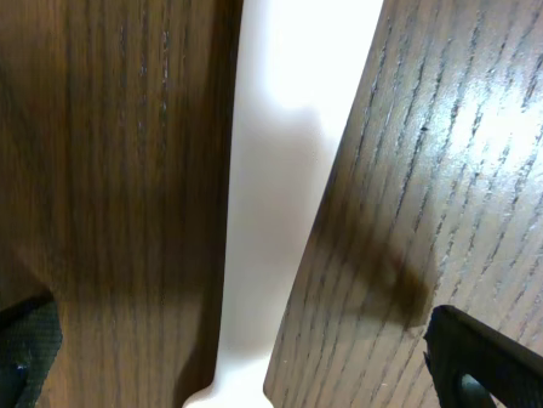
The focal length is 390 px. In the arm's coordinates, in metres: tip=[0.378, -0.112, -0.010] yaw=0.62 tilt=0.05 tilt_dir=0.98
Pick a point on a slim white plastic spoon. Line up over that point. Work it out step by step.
Slim white plastic spoon: at (312, 11)
Where the gripper would land: (238, 323)
Error right in the picture: about 0.013 m
Error up in the picture: about 0.071 m
Picture right, in the arm's axes = (cos(yaw), sin(yaw)) = (cos(0.62), sin(0.62)) = (0.814, 0.581)
Picture up, in the arm's axes = (-sin(yaw), cos(yaw)) = (-0.581, 0.814)
Move = error right * picture right + error up * picture up = 0.013 * (0.814, 0.581) + 0.071 * (-0.581, 0.814) = (-0.031, 0.065) m
Target = tip + move = (0.378, -0.112) + (-0.031, 0.065) = (0.347, -0.047) m
Distance to move = sqrt((-0.031)^2 + 0.065^2) = 0.072 m
Lined up before moving (within 0.02 m)? 0.072 >= 0.02, so no
